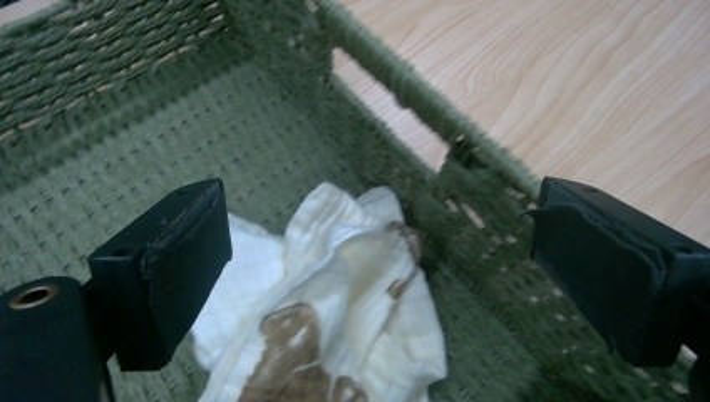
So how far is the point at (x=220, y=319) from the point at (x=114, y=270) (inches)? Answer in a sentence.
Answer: In the real scene, the point at (x=220, y=319) and the point at (x=114, y=270) are separated by 5.8 in, point to point.
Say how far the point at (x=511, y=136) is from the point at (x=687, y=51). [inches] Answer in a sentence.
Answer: A straight line from the point at (x=511, y=136) to the point at (x=687, y=51) would be 7.4 in long.
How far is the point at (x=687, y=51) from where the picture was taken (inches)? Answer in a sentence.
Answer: Along the camera's viewing axis, the point at (x=687, y=51) is 12.1 in out.
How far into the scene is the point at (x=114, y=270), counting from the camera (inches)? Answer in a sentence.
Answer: The camera is separated from the point at (x=114, y=270) by 2.4 in.
